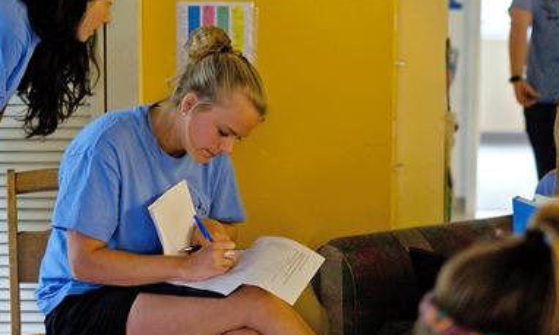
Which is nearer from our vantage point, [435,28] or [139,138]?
[139,138]

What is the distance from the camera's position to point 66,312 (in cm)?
256

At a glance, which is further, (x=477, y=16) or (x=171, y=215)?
(x=477, y=16)

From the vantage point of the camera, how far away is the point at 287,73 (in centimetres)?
354

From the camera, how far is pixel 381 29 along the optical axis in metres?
3.52

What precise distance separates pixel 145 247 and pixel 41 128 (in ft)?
1.98

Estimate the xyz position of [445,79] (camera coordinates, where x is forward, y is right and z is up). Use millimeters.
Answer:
(3984, 537, 284)

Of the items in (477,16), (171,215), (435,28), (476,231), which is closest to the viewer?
(171,215)

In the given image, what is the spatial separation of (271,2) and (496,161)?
5.72 metres

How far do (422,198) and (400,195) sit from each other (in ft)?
0.24

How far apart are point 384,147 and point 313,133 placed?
0.21 metres

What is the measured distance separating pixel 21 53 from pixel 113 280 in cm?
59

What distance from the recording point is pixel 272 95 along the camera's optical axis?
355 cm

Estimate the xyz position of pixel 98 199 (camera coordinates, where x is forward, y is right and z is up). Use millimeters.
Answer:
(2514, -365, -65)

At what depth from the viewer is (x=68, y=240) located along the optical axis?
2523 mm

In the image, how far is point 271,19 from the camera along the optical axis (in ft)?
11.5

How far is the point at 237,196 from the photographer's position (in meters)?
2.84

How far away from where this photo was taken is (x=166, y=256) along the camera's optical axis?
2515mm

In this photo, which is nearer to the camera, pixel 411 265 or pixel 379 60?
pixel 411 265

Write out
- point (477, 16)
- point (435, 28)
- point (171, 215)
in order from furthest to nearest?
1. point (477, 16)
2. point (435, 28)
3. point (171, 215)

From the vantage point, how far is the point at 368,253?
2.93 meters

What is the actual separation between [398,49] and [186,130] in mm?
1464

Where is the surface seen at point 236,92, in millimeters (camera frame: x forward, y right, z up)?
(2546, -88, 153)
